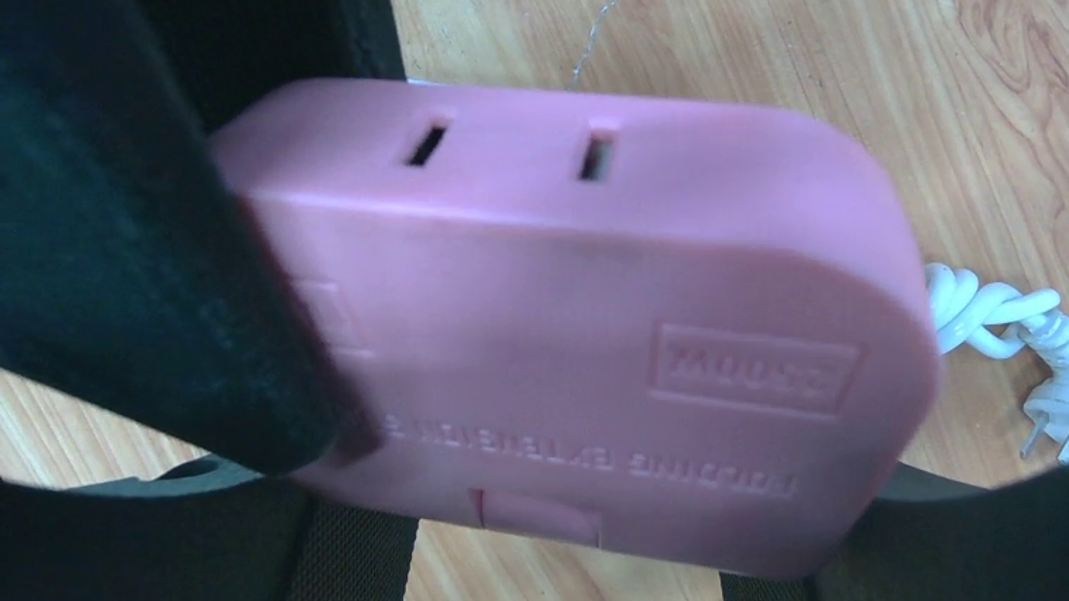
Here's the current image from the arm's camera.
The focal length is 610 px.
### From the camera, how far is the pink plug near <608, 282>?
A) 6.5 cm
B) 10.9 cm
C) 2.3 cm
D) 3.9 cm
D)

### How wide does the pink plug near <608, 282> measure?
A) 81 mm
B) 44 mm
B)

